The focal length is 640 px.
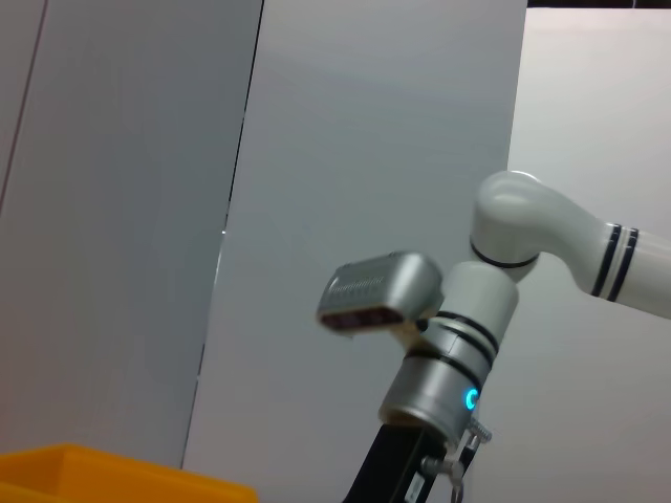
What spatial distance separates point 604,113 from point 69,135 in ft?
6.119

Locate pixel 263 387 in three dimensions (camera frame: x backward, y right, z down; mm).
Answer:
(-904, -92, 188)

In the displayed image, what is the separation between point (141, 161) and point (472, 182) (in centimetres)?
47.2

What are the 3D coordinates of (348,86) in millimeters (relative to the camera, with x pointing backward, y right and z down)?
(-958, 30, -252)

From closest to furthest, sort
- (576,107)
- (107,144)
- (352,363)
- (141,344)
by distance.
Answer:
(107,144), (141,344), (352,363), (576,107)

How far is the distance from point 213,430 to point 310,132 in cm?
45.3

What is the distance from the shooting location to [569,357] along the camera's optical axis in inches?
91.77

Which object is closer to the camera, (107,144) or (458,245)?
(107,144)

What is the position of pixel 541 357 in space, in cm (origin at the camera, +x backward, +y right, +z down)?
(-234.6, 77.7, 37.7)

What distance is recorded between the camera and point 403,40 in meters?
0.962

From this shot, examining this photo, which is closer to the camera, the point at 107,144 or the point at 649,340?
the point at 107,144

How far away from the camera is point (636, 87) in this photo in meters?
2.057

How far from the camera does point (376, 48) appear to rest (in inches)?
37.90

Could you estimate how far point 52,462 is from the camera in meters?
0.546

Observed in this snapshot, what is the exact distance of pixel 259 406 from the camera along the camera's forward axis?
900 millimetres

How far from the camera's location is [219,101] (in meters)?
0.887

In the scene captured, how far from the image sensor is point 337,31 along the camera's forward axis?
96.9 cm

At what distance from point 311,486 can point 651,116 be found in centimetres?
173.9

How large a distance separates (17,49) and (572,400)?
87.88 inches

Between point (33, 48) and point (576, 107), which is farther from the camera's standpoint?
point (576, 107)

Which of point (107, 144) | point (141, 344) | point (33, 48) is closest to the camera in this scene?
point (33, 48)

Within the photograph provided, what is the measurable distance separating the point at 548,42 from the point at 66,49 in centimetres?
185.5

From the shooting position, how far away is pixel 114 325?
2.343 feet
